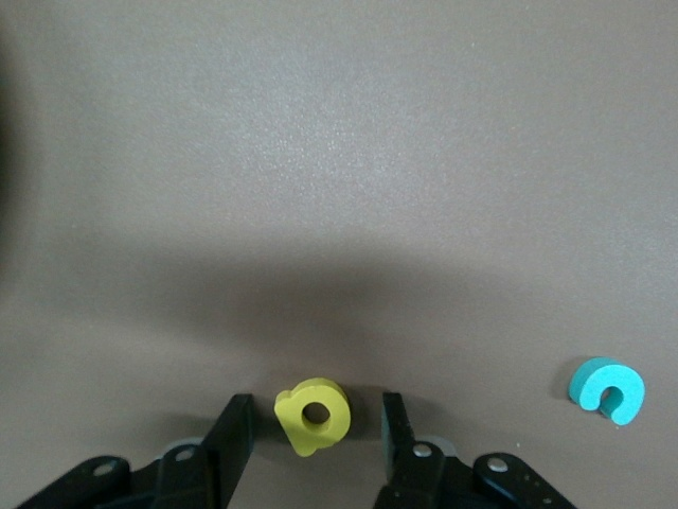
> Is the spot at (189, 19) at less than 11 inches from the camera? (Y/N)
Y.
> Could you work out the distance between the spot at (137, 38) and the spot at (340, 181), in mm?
The straight-line distance between the spot at (137, 38) and the spot at (340, 181) is 83 millimeters.
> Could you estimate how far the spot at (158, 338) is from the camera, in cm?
From where the picture was taken, the spot at (158, 338) is about 14.8 centimeters away.
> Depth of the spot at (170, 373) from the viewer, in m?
Looking through the camera, the spot at (170, 373) is about 0.150 meters away.
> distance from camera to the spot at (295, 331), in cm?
The range from the camera to the spot at (295, 331) is 15.1 centimeters.
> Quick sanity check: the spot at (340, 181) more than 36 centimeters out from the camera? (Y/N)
N.
